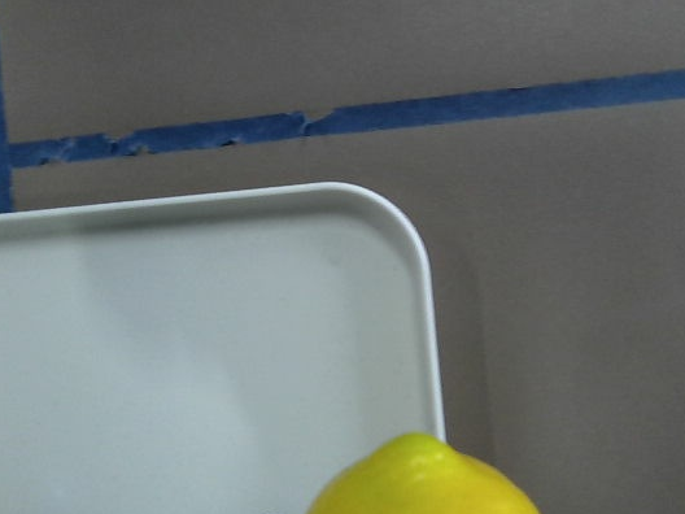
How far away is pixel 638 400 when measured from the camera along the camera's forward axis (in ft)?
0.685

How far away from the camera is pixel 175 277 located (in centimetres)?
23.4

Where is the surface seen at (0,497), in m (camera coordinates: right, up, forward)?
(-0.139, -0.098, 0.247)

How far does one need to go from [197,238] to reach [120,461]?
9.4cm

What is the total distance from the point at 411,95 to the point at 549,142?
0.052 m

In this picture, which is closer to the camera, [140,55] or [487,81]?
[487,81]

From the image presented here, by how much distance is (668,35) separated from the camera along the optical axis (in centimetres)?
20.5

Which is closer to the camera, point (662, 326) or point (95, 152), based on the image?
point (662, 326)

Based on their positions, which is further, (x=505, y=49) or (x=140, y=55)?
(x=140, y=55)

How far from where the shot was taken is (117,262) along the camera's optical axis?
9.36 inches

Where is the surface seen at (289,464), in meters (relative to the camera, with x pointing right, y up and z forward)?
(-0.020, -0.079, 0.228)

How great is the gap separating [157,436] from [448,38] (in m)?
0.187

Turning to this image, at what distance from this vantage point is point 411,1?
22.0 centimetres

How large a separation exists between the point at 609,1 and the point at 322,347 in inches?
6.31

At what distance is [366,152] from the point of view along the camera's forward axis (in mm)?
223

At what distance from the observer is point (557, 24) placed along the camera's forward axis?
0.211m

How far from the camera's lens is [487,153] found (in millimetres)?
216

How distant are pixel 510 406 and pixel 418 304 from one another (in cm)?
5.0

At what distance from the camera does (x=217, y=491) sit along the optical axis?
232 mm

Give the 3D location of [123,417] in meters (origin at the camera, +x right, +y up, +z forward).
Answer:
(-0.086, -0.063, 0.238)

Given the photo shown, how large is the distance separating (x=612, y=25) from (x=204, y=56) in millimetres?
150
